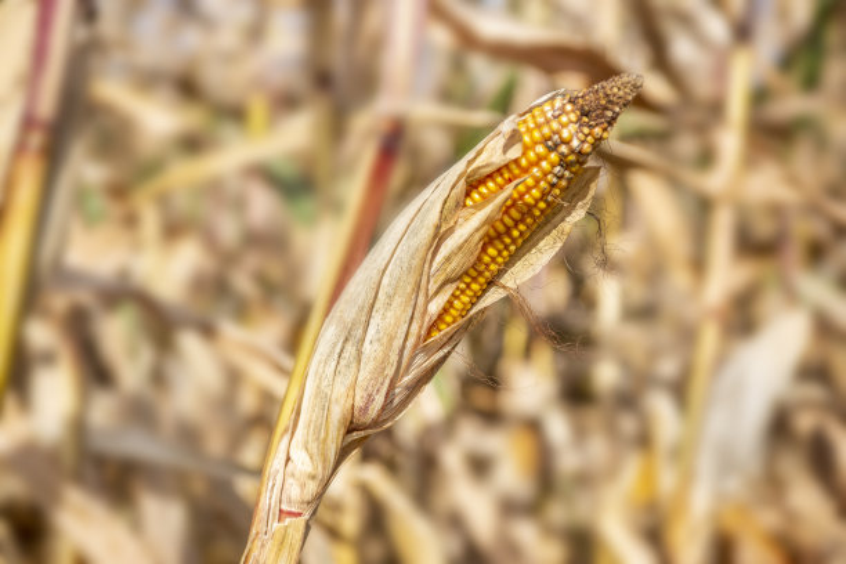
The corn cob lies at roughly 45.6 cm from the camera.
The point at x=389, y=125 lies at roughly 59.0 cm from the camera.
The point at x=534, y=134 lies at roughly 45.0 cm from the camera.
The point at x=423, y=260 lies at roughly 47.5 cm from the camera.
